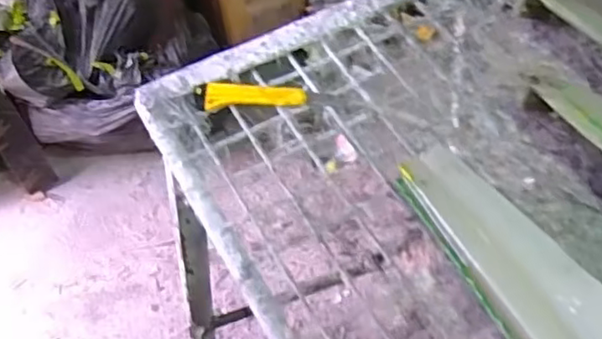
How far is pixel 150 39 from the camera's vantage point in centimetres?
181.9

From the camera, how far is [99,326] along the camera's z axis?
63.08 inches

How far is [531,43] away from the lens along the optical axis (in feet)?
2.923

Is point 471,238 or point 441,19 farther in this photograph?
point 441,19

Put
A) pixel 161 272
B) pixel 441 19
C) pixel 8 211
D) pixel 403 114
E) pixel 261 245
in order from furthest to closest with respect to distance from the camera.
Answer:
1. pixel 8 211
2. pixel 161 272
3. pixel 441 19
4. pixel 403 114
5. pixel 261 245

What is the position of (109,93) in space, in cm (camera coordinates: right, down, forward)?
(-51.2, -20.3, 168.4)

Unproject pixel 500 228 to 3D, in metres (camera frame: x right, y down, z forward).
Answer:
(0.203, 0.060, 0.641)

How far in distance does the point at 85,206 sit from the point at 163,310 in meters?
0.459

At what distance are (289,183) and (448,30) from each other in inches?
13.81

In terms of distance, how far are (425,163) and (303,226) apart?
0.156 meters

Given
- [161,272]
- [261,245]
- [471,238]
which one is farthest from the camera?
[161,272]

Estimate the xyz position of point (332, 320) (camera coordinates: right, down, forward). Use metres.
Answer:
(0.033, 0.157, 0.659)

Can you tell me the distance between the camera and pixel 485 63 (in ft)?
2.869

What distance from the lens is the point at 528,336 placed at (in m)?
0.570

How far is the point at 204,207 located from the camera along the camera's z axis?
29.42 inches

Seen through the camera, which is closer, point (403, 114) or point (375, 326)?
point (375, 326)

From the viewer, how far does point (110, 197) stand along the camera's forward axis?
1.876m

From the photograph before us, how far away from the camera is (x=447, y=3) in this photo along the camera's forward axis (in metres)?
0.948

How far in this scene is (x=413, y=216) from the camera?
728mm

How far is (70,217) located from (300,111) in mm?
1239

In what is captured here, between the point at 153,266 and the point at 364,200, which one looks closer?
the point at 364,200

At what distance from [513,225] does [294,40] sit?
0.414 m

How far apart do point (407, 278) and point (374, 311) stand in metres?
0.056
